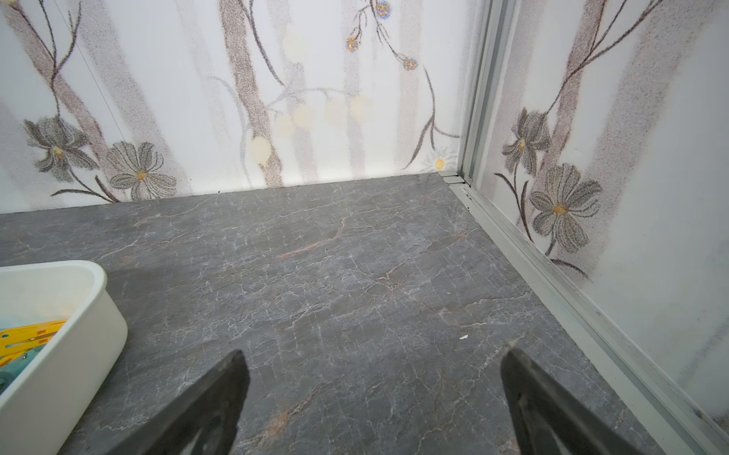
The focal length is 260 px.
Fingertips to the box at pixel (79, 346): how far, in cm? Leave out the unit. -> 21.2
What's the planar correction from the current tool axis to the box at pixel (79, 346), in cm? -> left by 19.6 / down by 6.0
